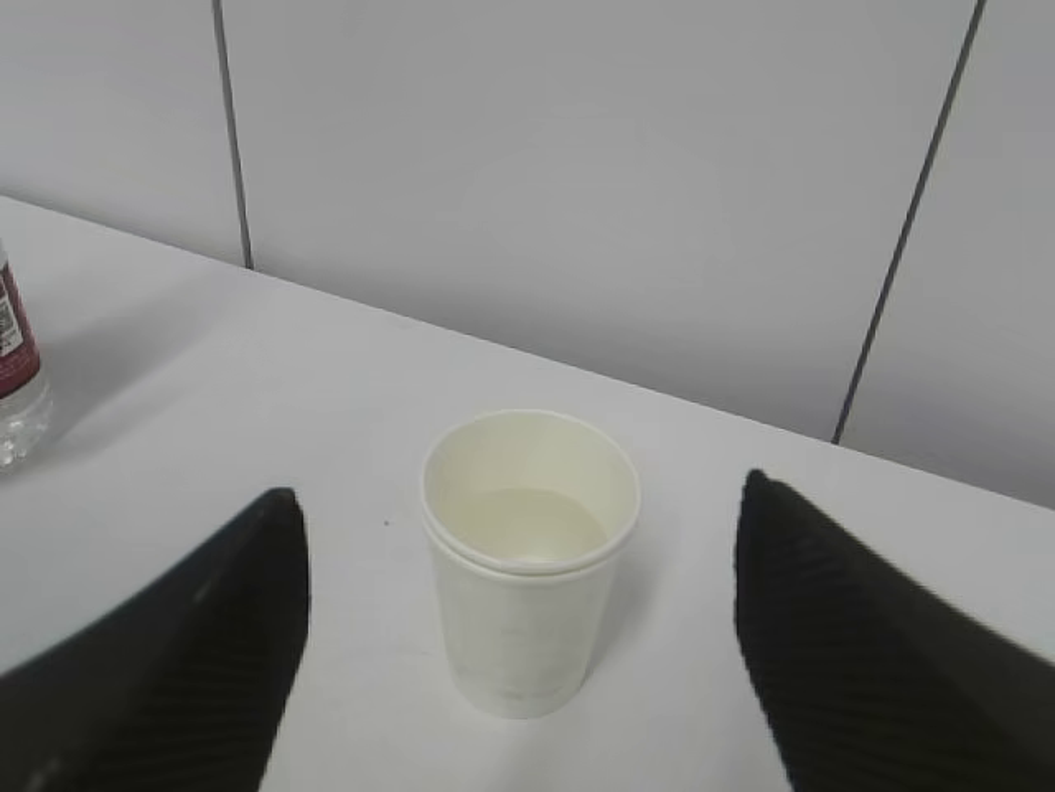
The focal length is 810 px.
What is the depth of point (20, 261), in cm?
55.6
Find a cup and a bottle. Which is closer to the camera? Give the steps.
Cup: at (529, 490), depth ≈ 29.1 cm
Bottle: at (23, 380), depth ≈ 38.3 cm
Comparison: 29.1 < 38.3
Closer to the camera: cup
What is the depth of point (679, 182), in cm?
42.6
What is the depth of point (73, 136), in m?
0.583
